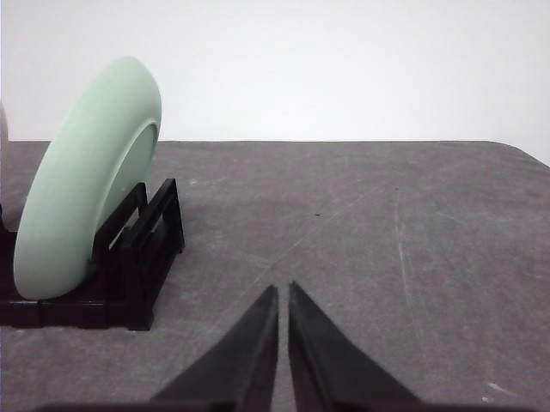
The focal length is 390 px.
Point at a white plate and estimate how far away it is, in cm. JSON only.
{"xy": [96, 159], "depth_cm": 23.1}
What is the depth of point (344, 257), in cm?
38.5
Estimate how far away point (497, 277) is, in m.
0.358
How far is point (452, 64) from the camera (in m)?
0.658
